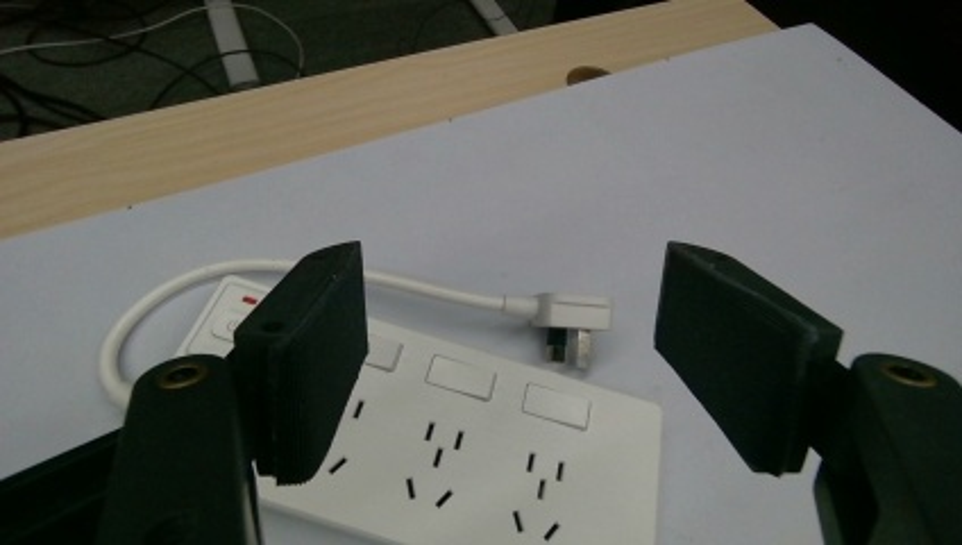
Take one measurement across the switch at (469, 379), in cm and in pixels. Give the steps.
Physical size ≈ 2.7 cm
Edge pixels: (432, 368), (490, 386)
Apparent size = √((490 − 432)² + (386 − 368)²) = 61 px
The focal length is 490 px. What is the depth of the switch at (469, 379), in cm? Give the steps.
Distance = focal length × physical size ÷ apparent size = 490 × 2.7 ÷ 61 = 21.7 cm
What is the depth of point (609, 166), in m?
0.34
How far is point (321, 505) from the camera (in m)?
0.19
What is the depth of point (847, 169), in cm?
36.5
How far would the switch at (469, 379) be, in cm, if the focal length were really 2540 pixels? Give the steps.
Distance = focal length × physical size ÷ apparent size = 2540 × 2.7 ÷ 61 = 112.4 cm
